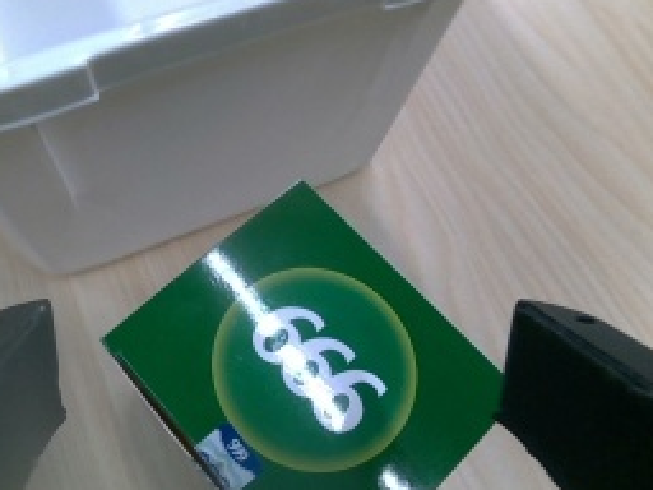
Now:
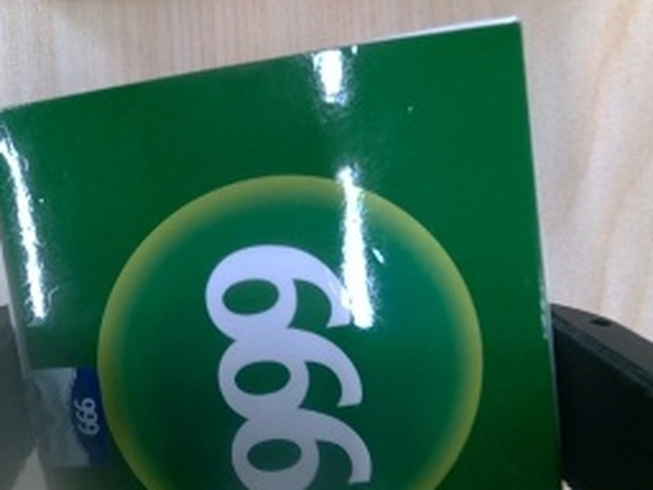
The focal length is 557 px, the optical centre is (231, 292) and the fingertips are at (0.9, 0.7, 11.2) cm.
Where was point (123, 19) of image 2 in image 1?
[118, 277]
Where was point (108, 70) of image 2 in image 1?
[116, 309]
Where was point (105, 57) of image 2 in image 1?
[112, 302]
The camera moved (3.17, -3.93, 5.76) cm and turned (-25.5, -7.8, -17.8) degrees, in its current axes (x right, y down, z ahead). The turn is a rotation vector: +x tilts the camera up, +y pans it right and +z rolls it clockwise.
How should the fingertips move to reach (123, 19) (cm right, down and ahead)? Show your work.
Same point in image 1: (118, 277)
Lens distortion: small
Without the rotation = (118, 277) rotated by (25.5, 7.8, 17.8) degrees = (239, -13)
Parallax in x = 239 - 123 = 116 px
Pixels from centre = 239 - 231 = 8 px
Depth = (focal length * move right - pixels from centre * move ahead) / parallax = (557 * 3.17 - 8 * 5.76) / 116 = (1765.69 - 46.08) / 116 = 1719.61 / 116 = 14.8 cm
Right of the camera = (x - centre x) * depth / focal length = (123 - 231) * 14.8 / 557 = -2.9 cm
Down from the camera = (y - centre y) * depth / focal length = (19 - 292) * 14.8 / 557 = -7.3 cm
Offset = (right, down, depth) - fingertips = (-2.9, -7.3, 14.8) - (0.9, 0.7, 11.2) = (-3.8, -8.0, 3.6) cm
If I closed now, would that point be between the fingertips? no
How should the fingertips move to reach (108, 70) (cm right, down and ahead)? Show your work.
Same point in image 1: (116, 309)
Lens distortion: small
Without the rotation = (116, 309) rotated by (25.5, 7.8, 17.8) degrees = (227, 24)
Parallax in x = 227 - 108 = 119 px
Pixels from centre = 227 - 231 = -4 px
Depth = (focal length * move right - pixels from centre * move ahead) / parallax = (557 * 3.17 - (-4) * 5.76) / 119 = (1765.69 - (-23.04)) / 119 = 1788.73 / 119 = 15.0 cm
Right of the camera = (x - centre x) * depth / focal length = (108 - 231) * 15.0 / 557 = -3.3 cm
Down from the camera = (y - centre y) * depth / focal length = (70 - 292) * 15.0 / 557 = -6.0 cm
Offset = (right, down, depth) - fingertips = (-3.3, -6.0, 15.0) - (0.9, 0.7, 11.2) = (-4.2, -6.7, 3.8) cm
If I closed now, would that point be between the fingertips? no
